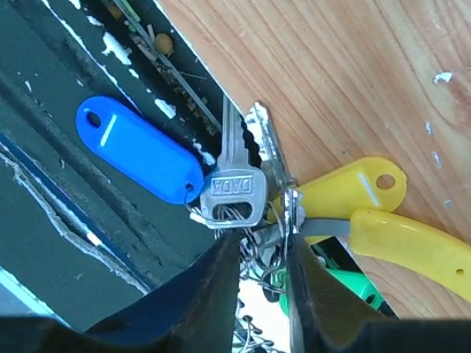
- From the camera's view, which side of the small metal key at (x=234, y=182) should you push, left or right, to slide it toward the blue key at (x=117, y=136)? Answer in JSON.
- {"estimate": "right"}
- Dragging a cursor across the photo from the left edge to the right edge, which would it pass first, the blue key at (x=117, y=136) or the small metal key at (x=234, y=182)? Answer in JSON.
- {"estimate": "the blue key"}
